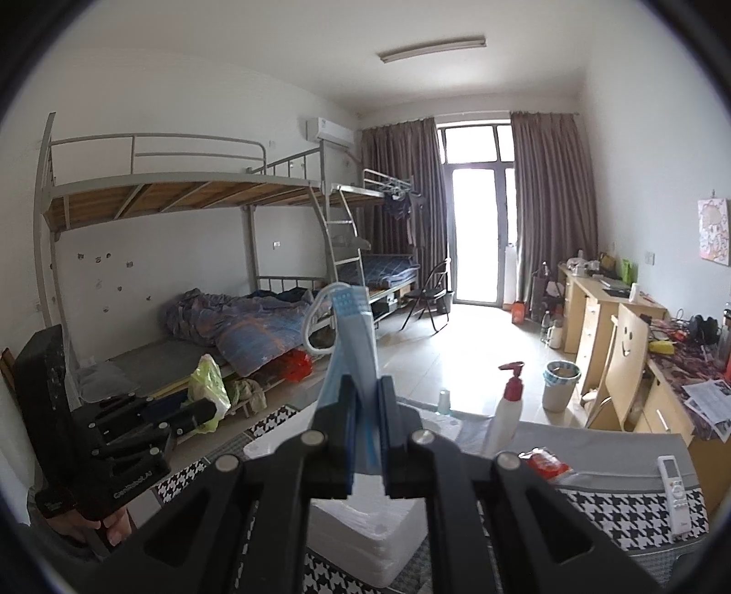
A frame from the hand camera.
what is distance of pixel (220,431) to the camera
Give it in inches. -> Approx. 57.6 inches.
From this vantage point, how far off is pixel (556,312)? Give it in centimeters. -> Approx. 244.2 centimeters.
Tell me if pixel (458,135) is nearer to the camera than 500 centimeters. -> Yes.
